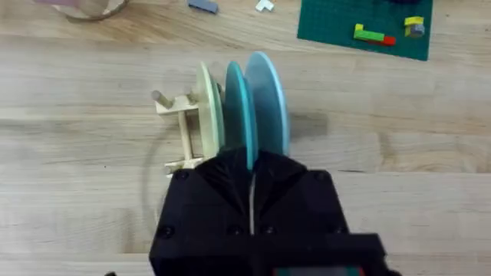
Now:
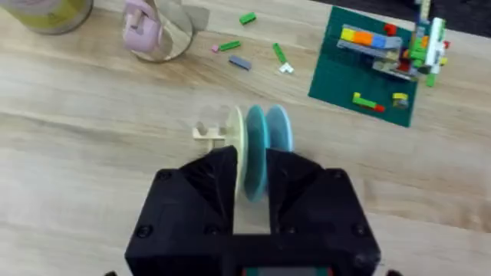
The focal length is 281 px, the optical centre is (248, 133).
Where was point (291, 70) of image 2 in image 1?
[270, 6]
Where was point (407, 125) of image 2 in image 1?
[425, 58]
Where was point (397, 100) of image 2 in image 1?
[409, 26]
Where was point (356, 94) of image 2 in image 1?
[358, 26]
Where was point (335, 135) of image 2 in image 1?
[337, 83]
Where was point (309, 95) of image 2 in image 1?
[298, 36]
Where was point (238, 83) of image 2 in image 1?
[205, 33]
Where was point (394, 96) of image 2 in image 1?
[406, 21]
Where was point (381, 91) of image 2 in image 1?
[389, 18]
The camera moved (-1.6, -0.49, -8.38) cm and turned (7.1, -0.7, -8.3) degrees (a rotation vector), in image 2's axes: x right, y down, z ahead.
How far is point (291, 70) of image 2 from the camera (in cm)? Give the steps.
Match in image 1: (270, 6)
Lens distortion: small
Without the rotation = (270, 6) rotated by (-7.1, 0.7, 8.3) degrees = (287, 50)
Parallax in y = 50 - 70 = -20 px
Pixels from centre = 50 - 133 = -83 px
Depth = (focal length * move down - pixels from centre * move ahead) / parallax = (281 * (-0.49) - (-83) * (-8.38)) / (-20) = (-137.69 - 695.54) / (-20) = -833.23 / (-20) = 41.7 cm
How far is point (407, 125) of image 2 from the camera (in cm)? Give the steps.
Match in image 1: (425, 58)
Lens distortion: small
Without the rotation = (425, 58) rotated by (-7.1, 0.7, 8.3) degrees = (433, 120)
Parallax in x = 433 - 407 = 26 px
Pixels from centre = 433 - 248 = 185 px
Depth = (focal length * move right - pixels from centre * move ahead) / parallax = (281 * (-1.6) - 185 * (-8.38)) / 26 = (-449.6 - (-1550.3)) / 26 = 1100.7 / 26 = 42.3 cm
